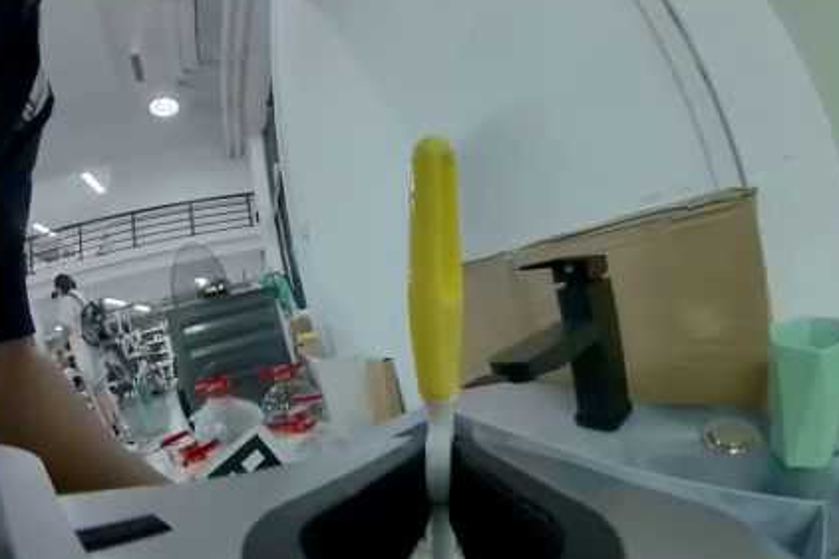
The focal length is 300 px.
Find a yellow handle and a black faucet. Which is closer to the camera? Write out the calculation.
Yellow handle: pixel (438, 257), depth: about 10.0 cm
Black faucet: pixel (583, 339), depth: about 23.9 cm
Depths: 10.0 < 23.9
Closer: yellow handle
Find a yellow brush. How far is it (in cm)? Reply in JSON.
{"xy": [434, 307], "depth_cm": 10.2}
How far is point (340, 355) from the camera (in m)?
1.64
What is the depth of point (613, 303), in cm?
27.0
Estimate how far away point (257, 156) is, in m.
4.86
